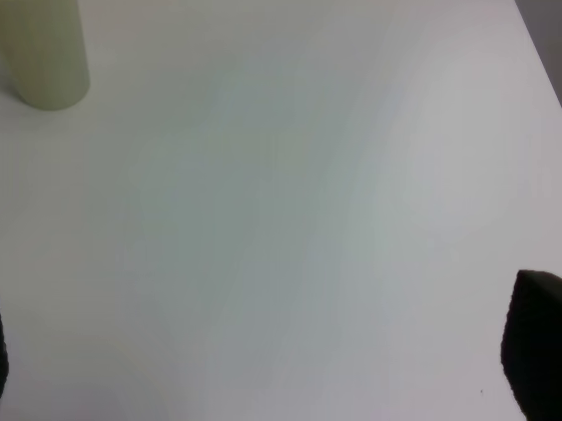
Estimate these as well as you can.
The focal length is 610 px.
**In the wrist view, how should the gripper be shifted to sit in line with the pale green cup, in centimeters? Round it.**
13 to the left, then 2 up

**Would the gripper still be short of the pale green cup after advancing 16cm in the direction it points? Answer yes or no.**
Yes

